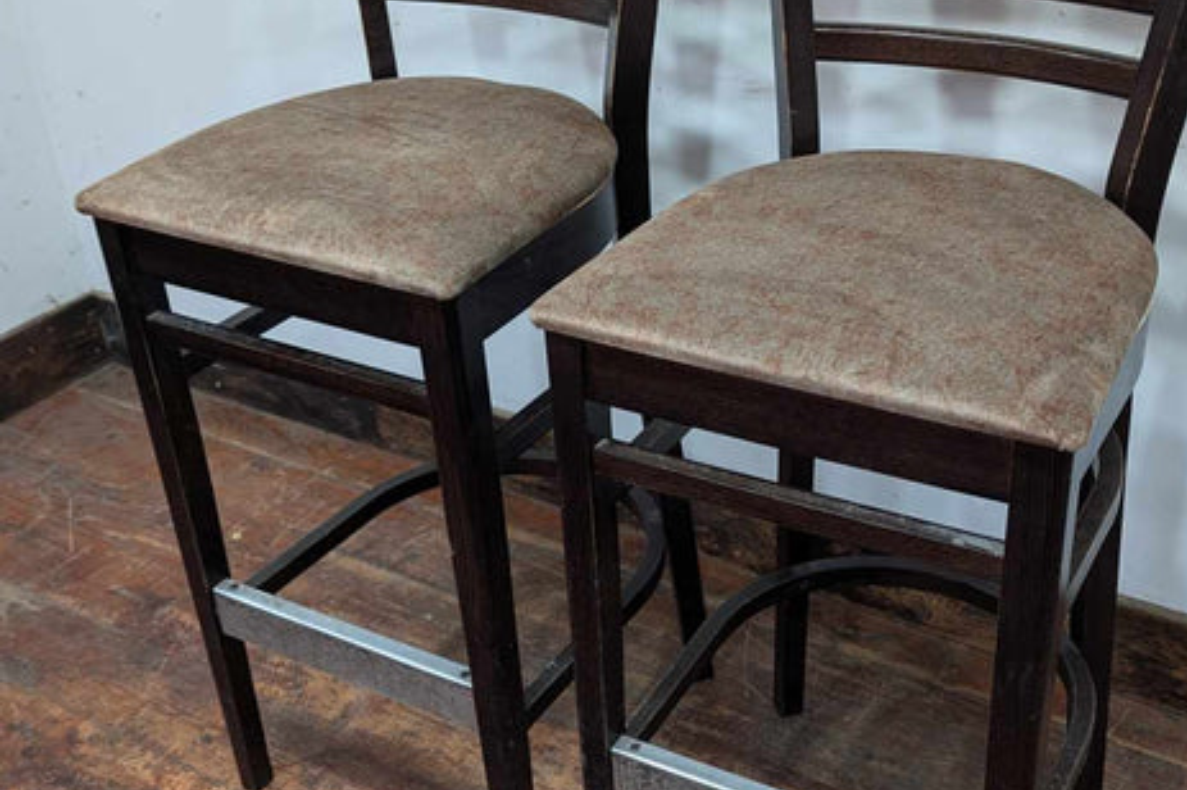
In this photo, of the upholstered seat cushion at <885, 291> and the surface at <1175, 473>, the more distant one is the surface at <1175, 473>.
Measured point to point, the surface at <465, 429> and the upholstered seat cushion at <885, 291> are 0.39 m apart.
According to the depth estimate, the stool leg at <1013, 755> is 1.83 m from the camera.
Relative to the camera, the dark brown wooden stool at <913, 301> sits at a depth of 1.79 m.
